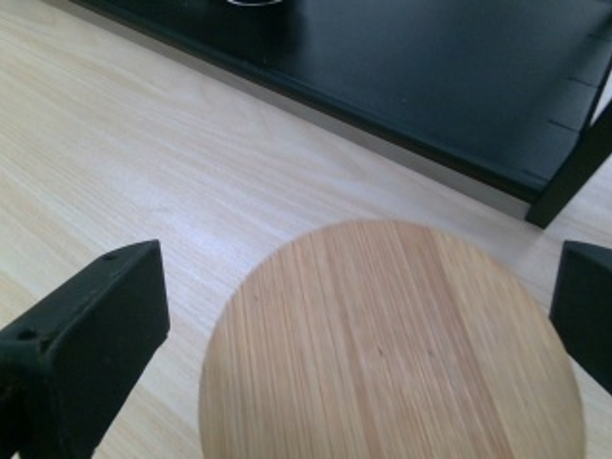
The actual distance between the point at (358, 48) and the point at (559, 249) is close to 16 cm.
The distance of the point at (173, 415) from the point at (73, 106) is about 18 cm.
The distance between the lens and the point at (559, 249) is 18 cm.
The point at (153, 174) appears at a camera distance of 21 cm.
The estimated depth of the point at (73, 106) from the camera is 24 cm.
Comparing the point at (358, 48) and the point at (482, 316), the more distant object is the point at (358, 48).
Depth comparison of the point at (173, 415) and the point at (238, 264): the farther is the point at (238, 264).
